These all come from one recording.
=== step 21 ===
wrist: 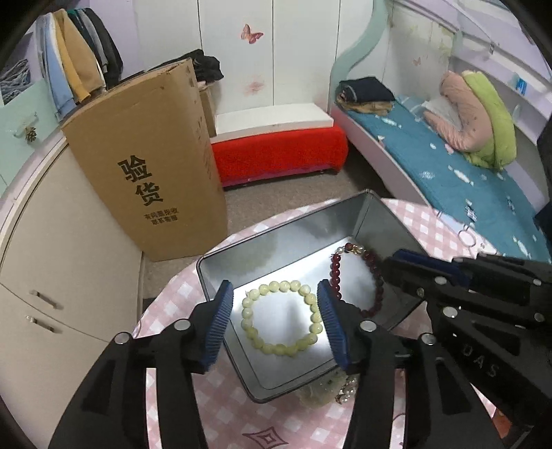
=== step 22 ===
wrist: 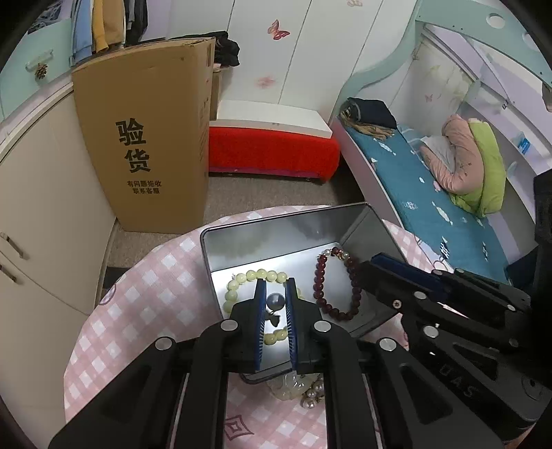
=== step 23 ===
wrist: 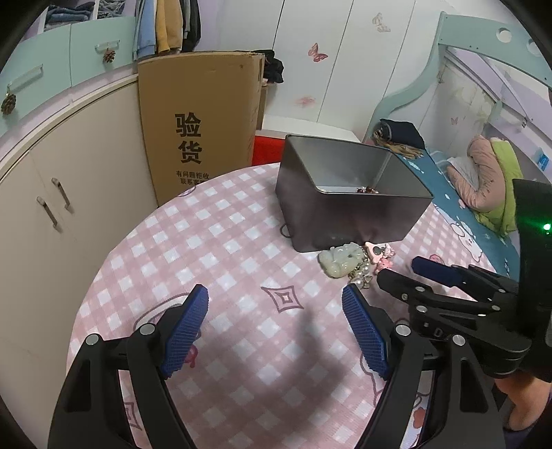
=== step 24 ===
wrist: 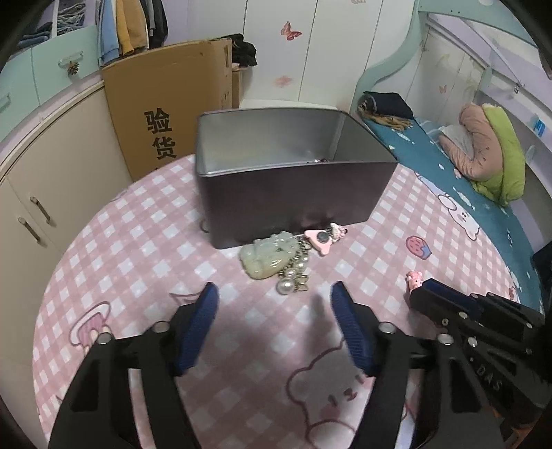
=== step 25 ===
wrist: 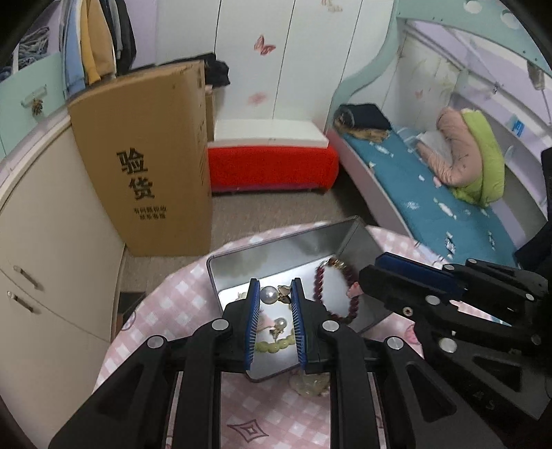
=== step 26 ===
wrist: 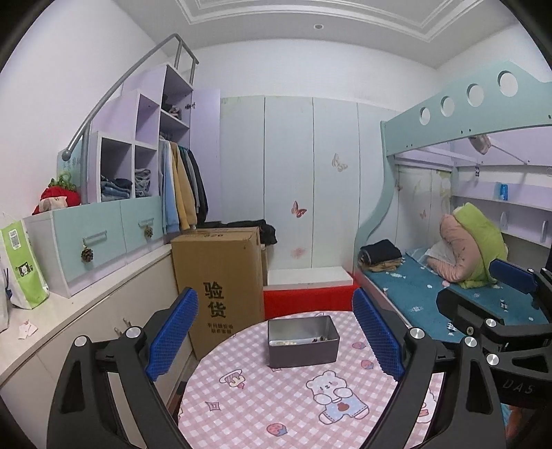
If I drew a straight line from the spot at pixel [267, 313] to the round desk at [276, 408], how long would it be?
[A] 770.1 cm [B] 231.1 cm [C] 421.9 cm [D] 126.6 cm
[D] 126.6 cm

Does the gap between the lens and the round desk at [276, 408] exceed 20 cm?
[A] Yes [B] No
[A] Yes

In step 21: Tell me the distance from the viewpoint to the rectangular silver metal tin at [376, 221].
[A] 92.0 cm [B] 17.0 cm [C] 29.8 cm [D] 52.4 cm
[B] 17.0 cm

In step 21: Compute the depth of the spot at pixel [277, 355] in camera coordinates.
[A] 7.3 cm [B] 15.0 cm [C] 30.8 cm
[B] 15.0 cm

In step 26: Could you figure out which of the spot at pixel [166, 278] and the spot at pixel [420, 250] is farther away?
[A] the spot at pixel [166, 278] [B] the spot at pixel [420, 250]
[B] the spot at pixel [420, 250]

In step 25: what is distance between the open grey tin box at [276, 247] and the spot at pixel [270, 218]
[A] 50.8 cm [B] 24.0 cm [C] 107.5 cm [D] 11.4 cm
[C] 107.5 cm

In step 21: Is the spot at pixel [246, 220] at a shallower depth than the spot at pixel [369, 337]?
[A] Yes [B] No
[B] No

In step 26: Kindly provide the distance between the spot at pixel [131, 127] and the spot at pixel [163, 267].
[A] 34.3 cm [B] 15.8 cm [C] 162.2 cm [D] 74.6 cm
[D] 74.6 cm

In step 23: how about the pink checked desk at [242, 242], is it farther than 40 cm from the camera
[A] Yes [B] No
[B] No

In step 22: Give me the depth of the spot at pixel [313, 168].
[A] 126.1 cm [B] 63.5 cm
[A] 126.1 cm

